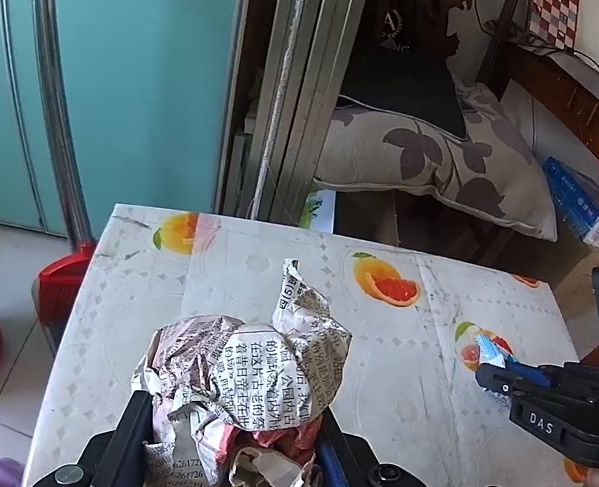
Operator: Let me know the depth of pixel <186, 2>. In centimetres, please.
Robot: 47.3 centimetres
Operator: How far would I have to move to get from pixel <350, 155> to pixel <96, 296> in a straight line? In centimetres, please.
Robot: 43.8 centimetres
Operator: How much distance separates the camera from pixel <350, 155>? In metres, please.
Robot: 0.588 metres
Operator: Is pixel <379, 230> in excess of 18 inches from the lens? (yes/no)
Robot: Yes
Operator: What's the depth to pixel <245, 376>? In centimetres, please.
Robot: 7.7 centimetres
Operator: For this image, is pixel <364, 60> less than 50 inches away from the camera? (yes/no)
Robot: Yes
